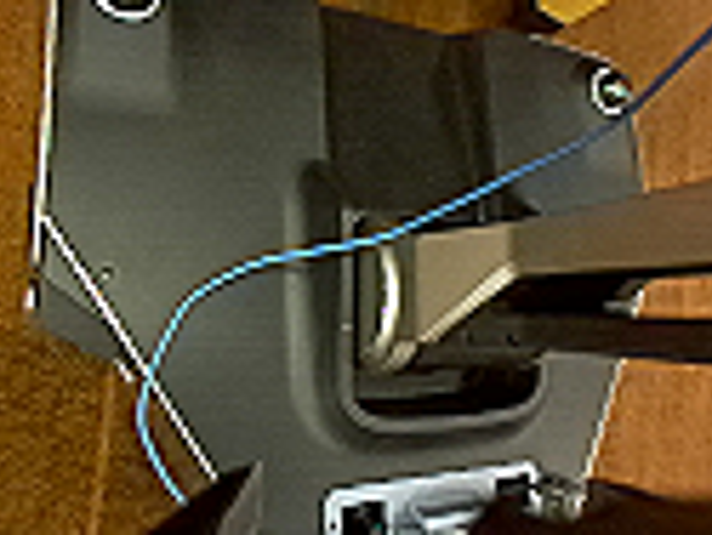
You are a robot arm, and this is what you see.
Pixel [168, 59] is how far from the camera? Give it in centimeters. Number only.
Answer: 41.2
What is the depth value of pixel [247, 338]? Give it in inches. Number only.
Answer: 15.4
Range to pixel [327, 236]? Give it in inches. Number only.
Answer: 16.9
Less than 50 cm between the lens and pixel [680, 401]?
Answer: nope
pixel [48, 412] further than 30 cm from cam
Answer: yep
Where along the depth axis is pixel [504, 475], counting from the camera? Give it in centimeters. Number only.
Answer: 47.6
